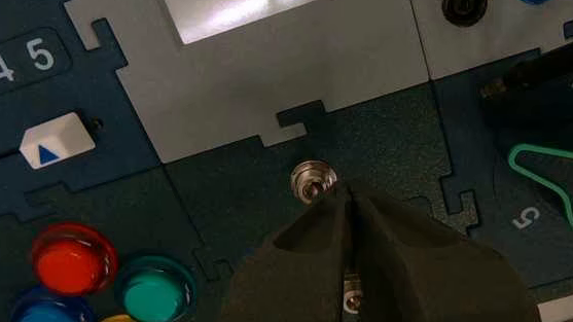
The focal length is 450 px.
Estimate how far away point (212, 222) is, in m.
0.168
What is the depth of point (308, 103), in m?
0.152
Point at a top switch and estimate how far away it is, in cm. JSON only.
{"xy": [312, 180], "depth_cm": 16.0}
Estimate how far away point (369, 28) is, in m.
0.143
